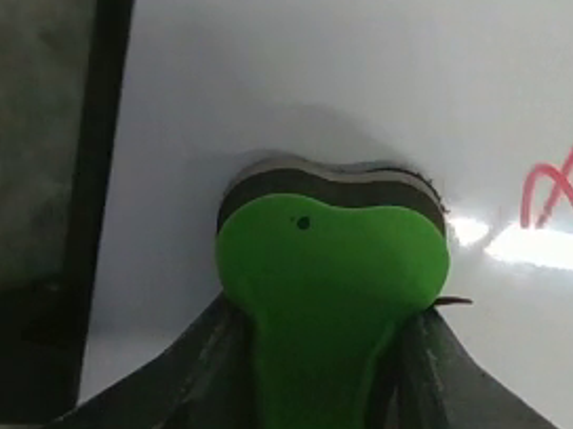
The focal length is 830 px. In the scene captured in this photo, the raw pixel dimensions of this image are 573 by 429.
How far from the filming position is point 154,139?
139mm

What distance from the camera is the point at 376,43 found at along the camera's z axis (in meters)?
0.131

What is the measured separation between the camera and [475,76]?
132mm

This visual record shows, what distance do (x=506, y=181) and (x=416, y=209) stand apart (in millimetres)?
24

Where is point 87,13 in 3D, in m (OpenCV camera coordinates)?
(-0.038, -0.038, 0.161)

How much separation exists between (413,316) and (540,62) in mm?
46

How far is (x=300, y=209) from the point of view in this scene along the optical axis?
0.408 ft

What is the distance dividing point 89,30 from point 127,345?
0.061m

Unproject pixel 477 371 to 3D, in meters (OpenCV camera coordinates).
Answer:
(0.025, 0.020, 0.104)

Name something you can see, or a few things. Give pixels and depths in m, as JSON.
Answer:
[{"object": "whiteboard", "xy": [388, 17], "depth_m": 0.129}, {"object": "eraser", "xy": [325, 274], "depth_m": 0.128}]

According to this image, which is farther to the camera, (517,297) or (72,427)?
(517,297)

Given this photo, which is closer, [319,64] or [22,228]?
[319,64]

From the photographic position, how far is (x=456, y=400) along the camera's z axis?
3.70 inches

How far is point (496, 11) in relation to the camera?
0.418 ft

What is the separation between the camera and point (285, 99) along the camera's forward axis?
0.444ft

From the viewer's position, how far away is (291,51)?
0.132m
